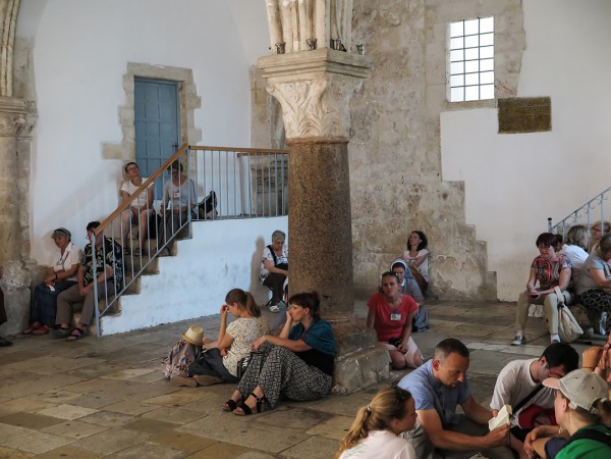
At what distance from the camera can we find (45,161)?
889cm

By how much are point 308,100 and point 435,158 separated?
469 cm

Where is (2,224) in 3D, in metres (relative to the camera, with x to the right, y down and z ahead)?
(-3.12, -0.05, 8.45)

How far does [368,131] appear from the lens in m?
10.9

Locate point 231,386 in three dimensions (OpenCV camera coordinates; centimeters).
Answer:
(-55, 116, 612)

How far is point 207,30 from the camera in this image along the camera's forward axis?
10883 mm

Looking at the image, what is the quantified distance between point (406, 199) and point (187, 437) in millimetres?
6294

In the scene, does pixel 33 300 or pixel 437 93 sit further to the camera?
pixel 437 93

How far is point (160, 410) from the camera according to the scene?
5.52 m

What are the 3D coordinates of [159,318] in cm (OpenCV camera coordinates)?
(-157, 96, 884)

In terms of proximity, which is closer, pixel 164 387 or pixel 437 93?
pixel 164 387

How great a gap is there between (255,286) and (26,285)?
2.77 metres

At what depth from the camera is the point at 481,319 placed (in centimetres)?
883

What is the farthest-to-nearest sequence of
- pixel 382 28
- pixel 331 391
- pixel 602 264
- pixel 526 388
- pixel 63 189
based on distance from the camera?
pixel 382 28
pixel 63 189
pixel 602 264
pixel 331 391
pixel 526 388

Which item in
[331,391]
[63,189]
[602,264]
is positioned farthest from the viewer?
[63,189]

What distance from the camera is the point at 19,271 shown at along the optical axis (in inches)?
336

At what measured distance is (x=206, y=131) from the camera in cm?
1086

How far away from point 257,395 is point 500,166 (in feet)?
18.2

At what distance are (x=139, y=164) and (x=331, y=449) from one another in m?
6.26

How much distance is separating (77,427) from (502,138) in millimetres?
6466

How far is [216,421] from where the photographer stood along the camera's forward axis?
5223mm

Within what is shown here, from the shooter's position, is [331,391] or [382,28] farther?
[382,28]

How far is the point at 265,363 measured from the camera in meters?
5.47
